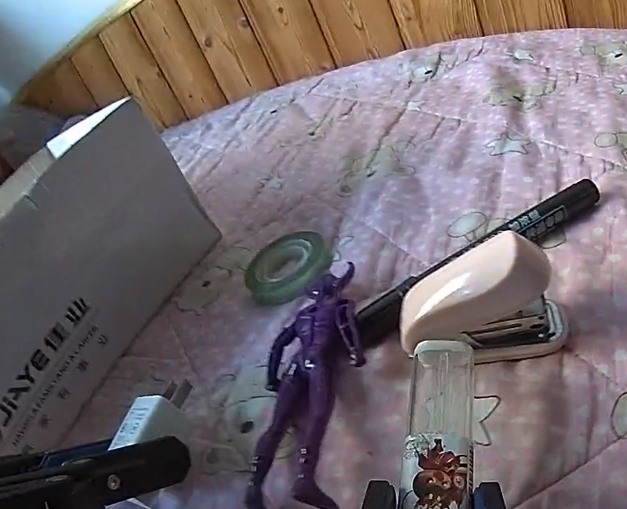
Prompt: Depth estimate for the point at column 550, row 11, please. [millimeters] Format: JSON
Response: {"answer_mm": 411}

Prompt: Need the closer of the point at column 216, row 433 and the point at column 183, row 75 to the camera. Format: JSON
Response: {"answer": "point at column 216, row 433"}

Prompt: I'd like to know the distance between the point at column 295, row 409 and the point at column 514, row 287. [millimeters] Format: JSON
Response: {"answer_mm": 95}

Prompt: Which is at less depth: the point at column 581, row 84 or the point at column 214, row 200? Format: JSON
Response: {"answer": "point at column 581, row 84"}

Prompt: Depth of the point at column 295, row 409 from the viewer (millimeters)? Format: JSON
Response: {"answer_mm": 181}

Prompt: What is the depth value of the point at column 514, row 287 (millimeters)? Format: JSON
Response: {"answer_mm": 141}

Prompt: Estimate the distance that separates the point at column 581, row 84 and the point at column 214, row 200. [millimeters] Format: JSON
Response: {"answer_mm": 303}

